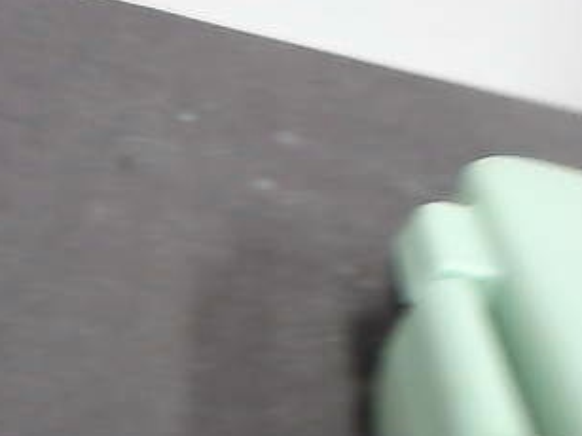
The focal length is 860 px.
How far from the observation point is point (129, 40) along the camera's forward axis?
2.014ft

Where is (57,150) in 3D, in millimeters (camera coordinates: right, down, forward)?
(-120, -34, 446)

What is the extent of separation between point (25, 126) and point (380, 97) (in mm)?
285

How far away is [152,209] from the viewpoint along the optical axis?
418mm

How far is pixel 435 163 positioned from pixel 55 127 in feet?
0.793

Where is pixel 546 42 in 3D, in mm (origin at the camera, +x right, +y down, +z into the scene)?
(209, -142, 727)

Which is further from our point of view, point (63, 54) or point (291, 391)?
point (63, 54)

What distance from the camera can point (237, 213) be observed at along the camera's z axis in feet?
1.434

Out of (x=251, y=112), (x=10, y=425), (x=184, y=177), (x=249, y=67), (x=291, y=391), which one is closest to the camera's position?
(x=10, y=425)

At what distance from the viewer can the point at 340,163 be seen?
0.527 m

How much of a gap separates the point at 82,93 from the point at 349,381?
0.871 feet

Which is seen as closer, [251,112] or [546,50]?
[251,112]

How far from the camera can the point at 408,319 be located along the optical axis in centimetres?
28.6

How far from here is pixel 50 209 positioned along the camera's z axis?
0.393m

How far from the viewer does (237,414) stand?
0.307 m

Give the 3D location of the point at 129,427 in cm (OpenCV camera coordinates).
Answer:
(-5.5, 7.1, 28.6)

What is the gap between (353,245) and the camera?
44.1 centimetres

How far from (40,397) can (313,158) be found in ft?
0.893

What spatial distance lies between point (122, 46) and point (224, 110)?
0.103m

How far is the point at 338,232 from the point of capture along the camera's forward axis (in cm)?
44.9

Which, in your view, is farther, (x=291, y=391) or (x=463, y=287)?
(x=291, y=391)

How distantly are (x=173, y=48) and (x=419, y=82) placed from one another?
0.207 meters

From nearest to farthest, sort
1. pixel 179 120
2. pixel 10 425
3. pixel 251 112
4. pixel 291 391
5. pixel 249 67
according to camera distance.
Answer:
pixel 10 425, pixel 291 391, pixel 179 120, pixel 251 112, pixel 249 67
